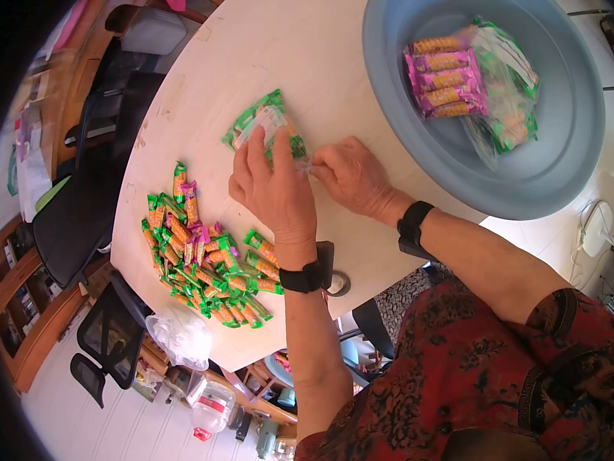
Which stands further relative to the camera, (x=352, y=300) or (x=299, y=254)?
(x=352, y=300)

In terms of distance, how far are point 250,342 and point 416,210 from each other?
559 millimetres

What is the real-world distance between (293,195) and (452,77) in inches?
9.63

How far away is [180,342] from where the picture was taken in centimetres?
52.6

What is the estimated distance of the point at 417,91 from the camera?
0.790 ft

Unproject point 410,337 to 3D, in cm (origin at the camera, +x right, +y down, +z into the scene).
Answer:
(15.1, 16.1, 30.2)

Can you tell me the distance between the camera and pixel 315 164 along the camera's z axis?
0.29m

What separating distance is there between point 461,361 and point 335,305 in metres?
0.30

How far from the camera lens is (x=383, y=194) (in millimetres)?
292

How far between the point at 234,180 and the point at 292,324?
0.648 feet

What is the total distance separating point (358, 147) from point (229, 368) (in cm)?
74.7

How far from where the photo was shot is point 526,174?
21.5 cm

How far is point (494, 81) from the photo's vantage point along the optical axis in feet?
0.60

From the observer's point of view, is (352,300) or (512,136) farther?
(352,300)

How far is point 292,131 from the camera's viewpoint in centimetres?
28.4

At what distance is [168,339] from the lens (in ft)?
1.70

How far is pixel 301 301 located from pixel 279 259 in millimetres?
62

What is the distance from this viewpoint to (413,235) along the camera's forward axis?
0.876 feet

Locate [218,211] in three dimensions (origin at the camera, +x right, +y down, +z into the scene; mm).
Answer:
(-168, -37, 422)

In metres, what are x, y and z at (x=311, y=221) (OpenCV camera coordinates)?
(0.006, -0.011, 0.287)
